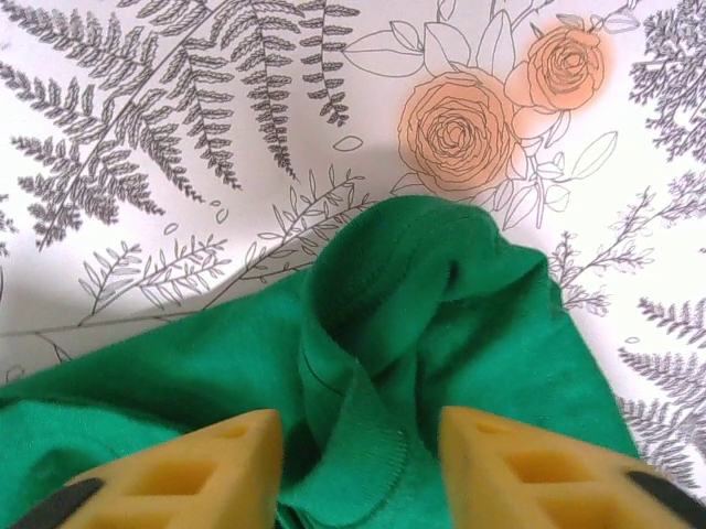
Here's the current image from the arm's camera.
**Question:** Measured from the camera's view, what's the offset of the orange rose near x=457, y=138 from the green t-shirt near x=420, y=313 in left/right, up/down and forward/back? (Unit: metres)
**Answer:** Right: 0.016 metres, then up: 0.054 metres, then forward: 0.030 metres

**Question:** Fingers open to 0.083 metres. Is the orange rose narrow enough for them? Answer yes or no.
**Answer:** Yes

